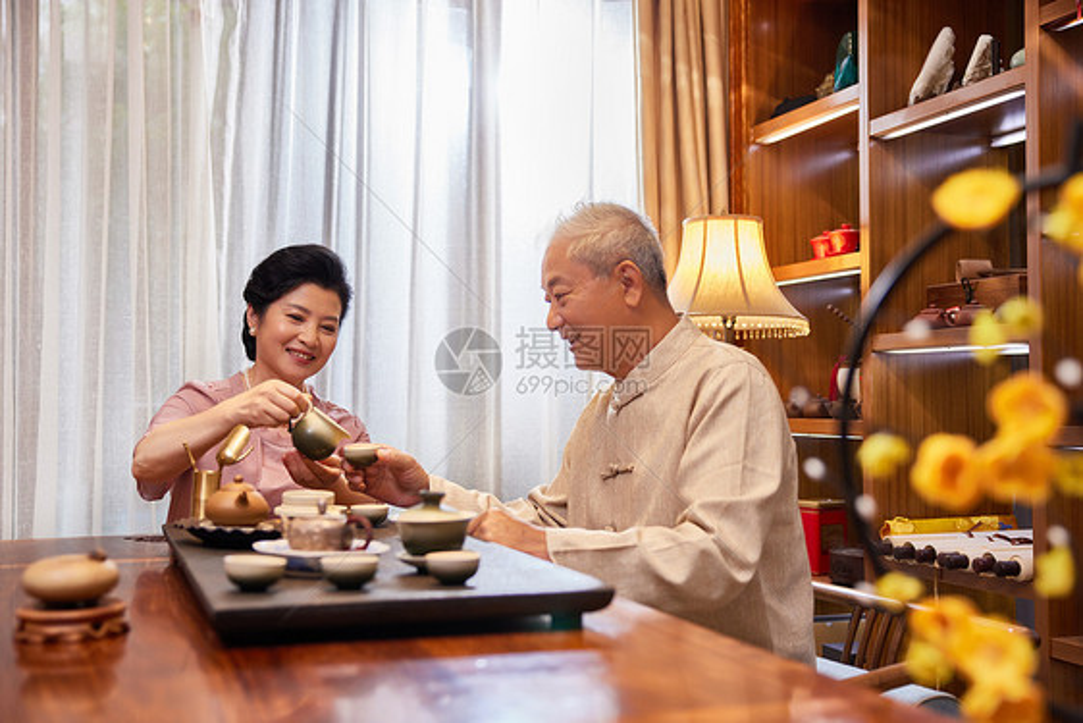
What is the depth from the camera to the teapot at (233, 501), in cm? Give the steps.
Edges: (204, 508), (271, 508)
Physical size across the line of sight: about 10.5 cm
Apparent size = 271 - 204 = 67 px
Focal length: about 1040 px
Distance = focal length * physical size / apparent size = 1040 * 10.5 / 67 = 163.0 cm
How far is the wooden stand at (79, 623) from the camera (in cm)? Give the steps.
Edges: (14, 627), (127, 618)
Physical size across the line of sight: about 11.6 cm
Apparent size = sqrt((127 - 14)^2 + (627 - 618)^2) = 113 px
Distance = focal length * physical size / apparent size = 1040 * 11.6 / 113 = 106.8 cm
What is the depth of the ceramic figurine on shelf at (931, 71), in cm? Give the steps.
Edges: (949, 26), (911, 105)
Physical size across the line of sight: about 23.5 cm
Apparent size = sqrt((949 - 911)^2 + (105 - 26)^2) = 88 px
Distance = focal length * physical size / apparent size = 1040 * 23.5 / 88 = 277.7 cm
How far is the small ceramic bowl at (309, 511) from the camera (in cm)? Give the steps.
Edges: (274, 512), (344, 510)
Physical size across the line of sight: about 10.5 cm
Apparent size = sqrt((344 - 274)^2 + (512 - 510)^2) = 70 px
Distance = focal length * physical size / apparent size = 1040 * 10.5 / 70 = 156.0 cm
